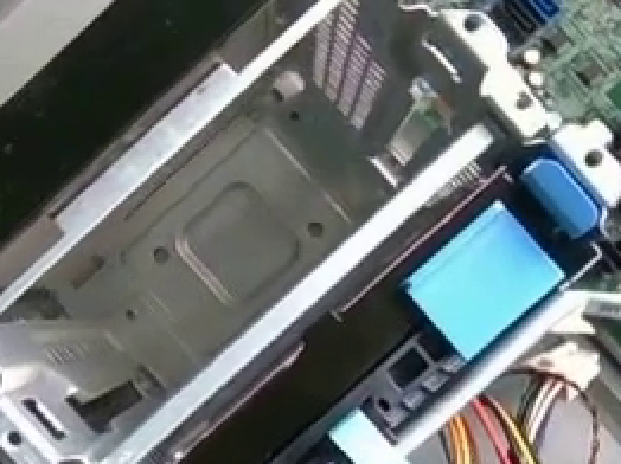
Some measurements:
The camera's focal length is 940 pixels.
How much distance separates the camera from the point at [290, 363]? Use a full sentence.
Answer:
The point at [290, 363] lies at roughly 19.4 cm from the camera.
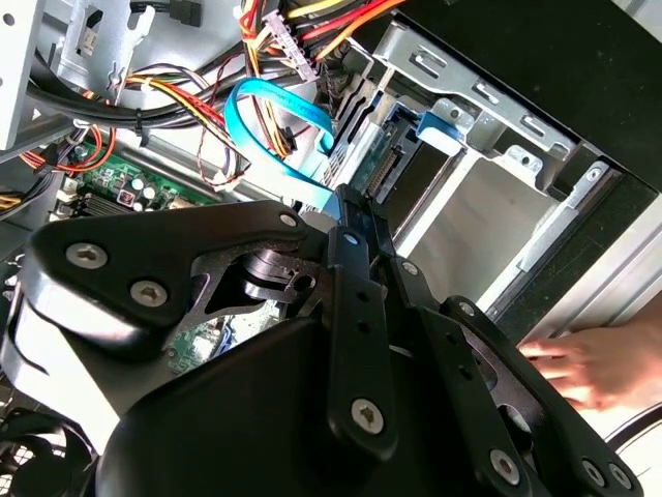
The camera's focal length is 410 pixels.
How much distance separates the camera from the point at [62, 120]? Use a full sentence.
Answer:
The point at [62, 120] lies at roughly 25.0 cm from the camera.
